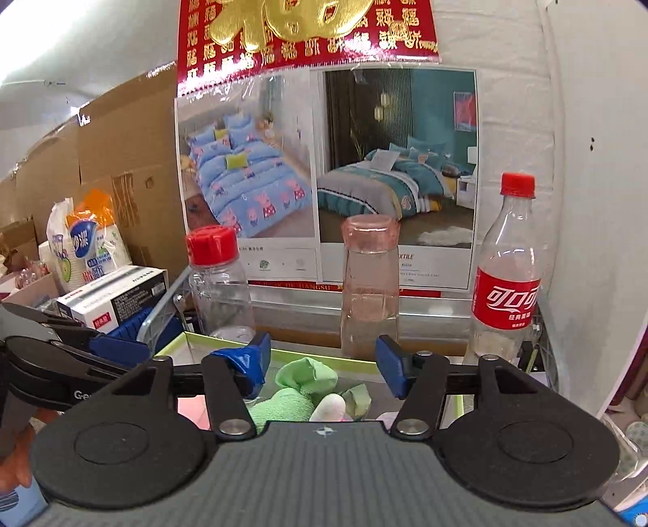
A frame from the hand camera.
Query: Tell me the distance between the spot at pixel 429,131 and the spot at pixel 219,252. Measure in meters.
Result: 0.26
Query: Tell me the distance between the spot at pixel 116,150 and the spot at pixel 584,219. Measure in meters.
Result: 0.70
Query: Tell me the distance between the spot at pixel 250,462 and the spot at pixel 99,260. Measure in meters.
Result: 0.54
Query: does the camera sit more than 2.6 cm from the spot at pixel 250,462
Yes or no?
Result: Yes.
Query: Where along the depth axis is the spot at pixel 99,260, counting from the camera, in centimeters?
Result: 42
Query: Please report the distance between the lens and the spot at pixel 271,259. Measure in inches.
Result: 16
